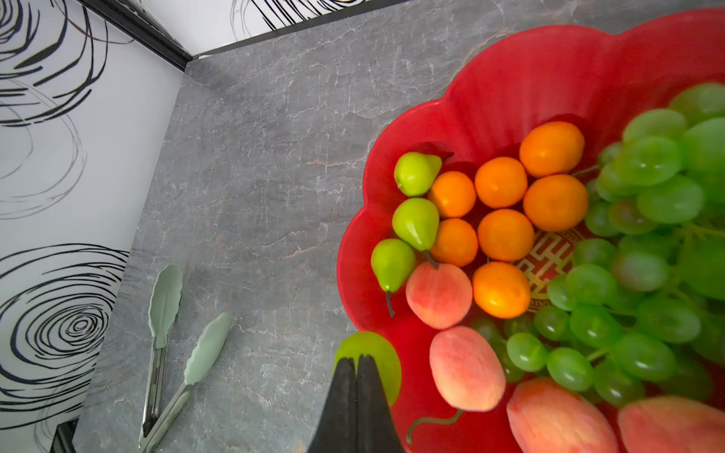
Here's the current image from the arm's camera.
Prompt: If this photo were printed and then turned round through a half circle, which side would the fruit bowl near (582,76) be on, left or right?
Response: Left.

Prompt: Is a small leftward camera yaw a good way to centre the fruit bowl near (582,76)?
Response: No.

